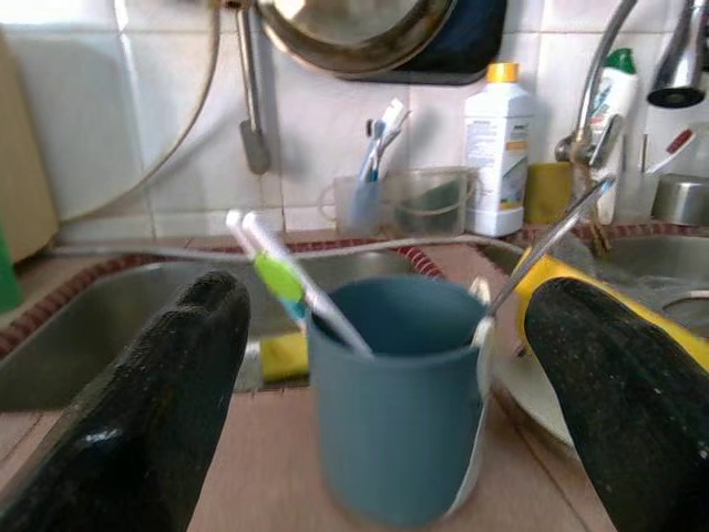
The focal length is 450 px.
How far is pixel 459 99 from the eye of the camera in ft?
2.131

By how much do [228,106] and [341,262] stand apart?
26.2cm

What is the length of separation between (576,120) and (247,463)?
0.677 meters

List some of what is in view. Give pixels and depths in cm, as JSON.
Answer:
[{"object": "mug", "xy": [404, 400], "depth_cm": 16.8}]

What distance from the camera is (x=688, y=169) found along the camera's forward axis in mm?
677

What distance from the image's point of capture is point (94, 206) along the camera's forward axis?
2.044 feet

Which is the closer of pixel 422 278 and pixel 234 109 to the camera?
pixel 422 278

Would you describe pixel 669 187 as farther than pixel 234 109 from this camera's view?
Yes

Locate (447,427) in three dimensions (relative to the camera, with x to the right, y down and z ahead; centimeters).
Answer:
(3.7, 6.5, 17.9)

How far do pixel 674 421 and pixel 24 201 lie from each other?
2.097ft

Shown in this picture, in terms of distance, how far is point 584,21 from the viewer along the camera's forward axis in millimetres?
639

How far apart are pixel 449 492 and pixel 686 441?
15.8cm

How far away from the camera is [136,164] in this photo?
24.30 inches

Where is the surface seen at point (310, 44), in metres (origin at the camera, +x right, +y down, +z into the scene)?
(-0.054, -0.272, 0.551)

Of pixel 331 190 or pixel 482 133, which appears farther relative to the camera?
pixel 331 190

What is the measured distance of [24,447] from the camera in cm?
25.2

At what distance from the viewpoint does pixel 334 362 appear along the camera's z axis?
17.6cm

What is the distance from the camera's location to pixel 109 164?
612mm
